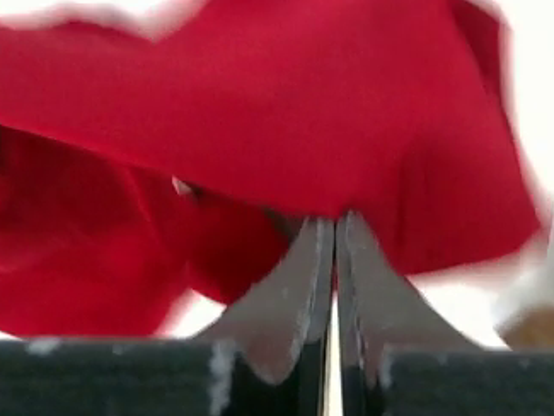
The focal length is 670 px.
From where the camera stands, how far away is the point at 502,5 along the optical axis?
16.88 inches

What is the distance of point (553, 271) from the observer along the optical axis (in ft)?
1.295

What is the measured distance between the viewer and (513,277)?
401mm

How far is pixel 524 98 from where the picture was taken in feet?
1.362

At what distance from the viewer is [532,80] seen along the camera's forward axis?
415 millimetres

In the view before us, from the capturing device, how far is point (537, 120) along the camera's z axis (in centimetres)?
41.0
